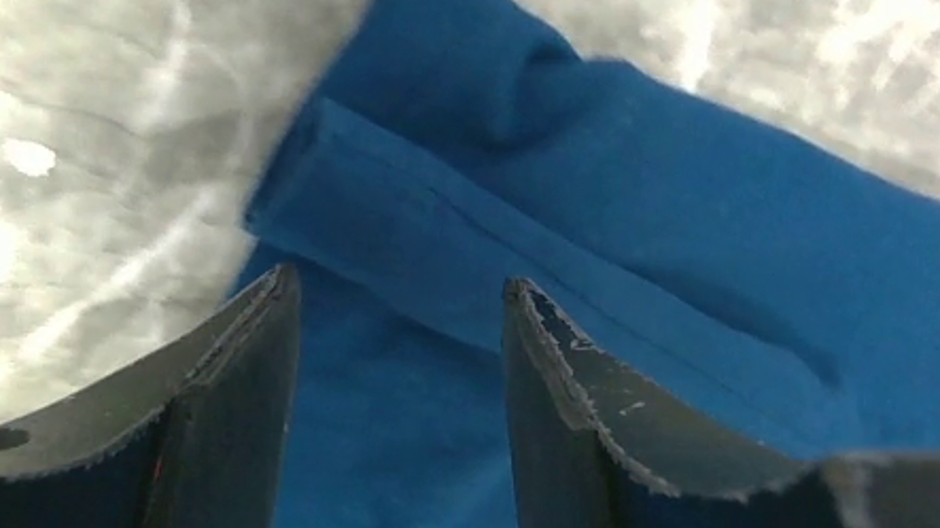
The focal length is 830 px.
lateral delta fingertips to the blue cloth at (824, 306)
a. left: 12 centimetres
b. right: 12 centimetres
b
